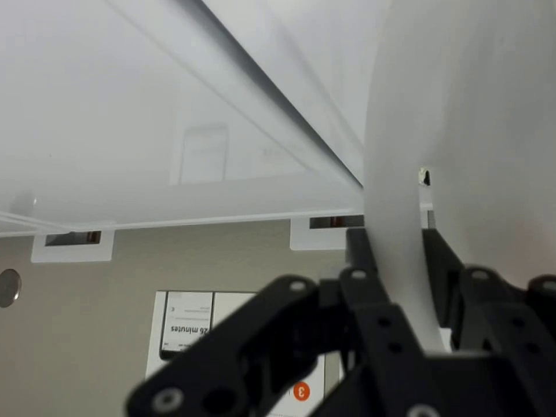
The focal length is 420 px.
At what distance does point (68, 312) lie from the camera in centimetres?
110.3

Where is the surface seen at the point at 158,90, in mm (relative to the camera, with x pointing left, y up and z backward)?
(89, 89, -330)

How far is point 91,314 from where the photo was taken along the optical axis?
1.071m

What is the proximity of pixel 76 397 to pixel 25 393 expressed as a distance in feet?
0.548

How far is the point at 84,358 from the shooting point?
105.5cm

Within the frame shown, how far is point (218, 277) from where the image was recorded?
0.939 meters

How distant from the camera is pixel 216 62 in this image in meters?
0.286

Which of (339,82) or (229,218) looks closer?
(339,82)

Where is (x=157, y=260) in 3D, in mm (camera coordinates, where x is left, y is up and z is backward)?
(277, -122, -1017)

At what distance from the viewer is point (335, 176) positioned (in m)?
0.508

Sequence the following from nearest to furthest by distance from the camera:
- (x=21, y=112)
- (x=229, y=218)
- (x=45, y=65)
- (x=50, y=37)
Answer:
(x=50, y=37) → (x=45, y=65) → (x=21, y=112) → (x=229, y=218)

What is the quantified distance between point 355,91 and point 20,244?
1.194m

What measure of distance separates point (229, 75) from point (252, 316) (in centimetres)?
23.1

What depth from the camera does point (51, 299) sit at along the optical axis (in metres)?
1.135

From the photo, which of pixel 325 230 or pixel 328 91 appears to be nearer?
pixel 328 91

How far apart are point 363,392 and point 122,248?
1.063 meters

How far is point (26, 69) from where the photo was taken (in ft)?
1.034

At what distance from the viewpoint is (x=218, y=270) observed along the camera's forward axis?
0.942m

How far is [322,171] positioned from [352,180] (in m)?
0.054

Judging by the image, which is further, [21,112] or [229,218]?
[229,218]

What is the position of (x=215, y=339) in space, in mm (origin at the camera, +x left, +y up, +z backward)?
(14, -30, -98)

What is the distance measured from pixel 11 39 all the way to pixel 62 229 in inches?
30.75

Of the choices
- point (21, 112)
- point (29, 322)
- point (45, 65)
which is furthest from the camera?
point (29, 322)
